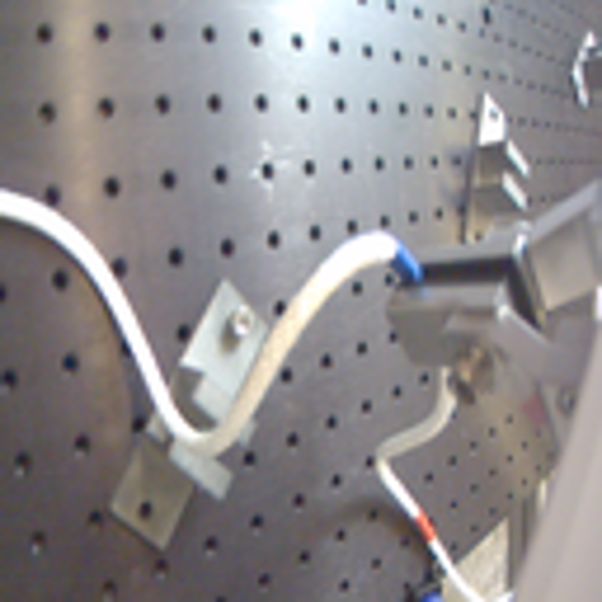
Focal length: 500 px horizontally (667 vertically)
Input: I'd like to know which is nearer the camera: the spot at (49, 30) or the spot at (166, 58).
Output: The spot at (49, 30)
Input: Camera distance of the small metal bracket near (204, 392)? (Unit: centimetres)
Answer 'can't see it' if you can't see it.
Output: 17.9 cm
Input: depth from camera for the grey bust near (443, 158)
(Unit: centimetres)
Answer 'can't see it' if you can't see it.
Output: can't see it
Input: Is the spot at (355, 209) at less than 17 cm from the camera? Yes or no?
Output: No
